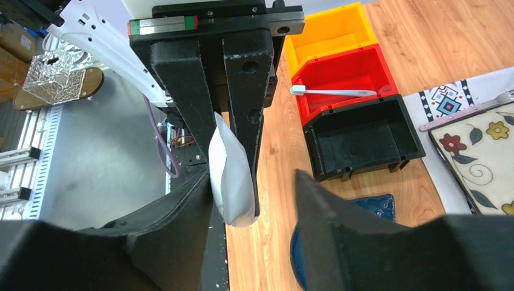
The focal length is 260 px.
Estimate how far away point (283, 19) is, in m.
0.116
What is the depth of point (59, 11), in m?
0.343
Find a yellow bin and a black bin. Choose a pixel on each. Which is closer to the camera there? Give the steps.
Yellow bin: at (337, 31), depth: about 61.3 cm
Black bin: at (361, 136), depth: about 52.2 cm
Comparison: 52.2 < 61.3
Closer to the camera: black bin
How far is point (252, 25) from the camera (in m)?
0.110
